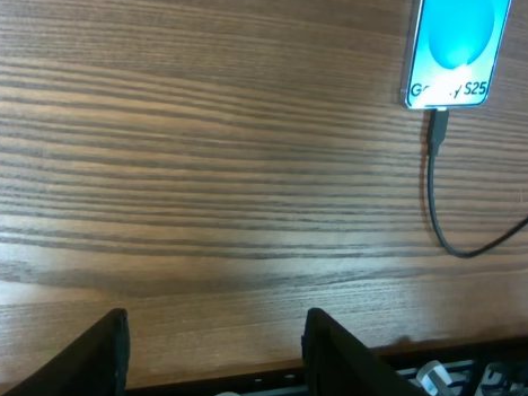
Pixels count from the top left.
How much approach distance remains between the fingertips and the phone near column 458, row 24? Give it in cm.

19.6 cm

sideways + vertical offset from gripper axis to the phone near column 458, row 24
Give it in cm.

right: 15.8 cm / up: 7.0 cm

